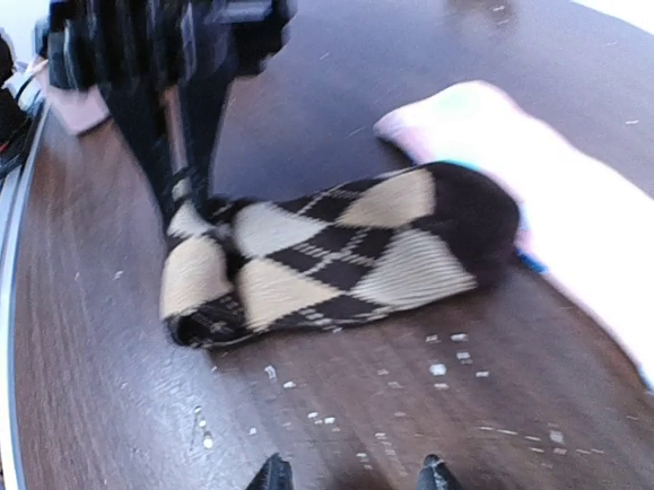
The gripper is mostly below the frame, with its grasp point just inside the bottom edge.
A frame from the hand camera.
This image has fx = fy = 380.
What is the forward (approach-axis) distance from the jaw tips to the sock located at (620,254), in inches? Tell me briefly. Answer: 2.5 inches in the pointing direction.
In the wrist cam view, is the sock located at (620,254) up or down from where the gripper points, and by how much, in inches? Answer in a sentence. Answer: That's 1.5 inches up, gripper frame.
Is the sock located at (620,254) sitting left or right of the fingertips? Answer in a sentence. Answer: Pretty sure it's right.
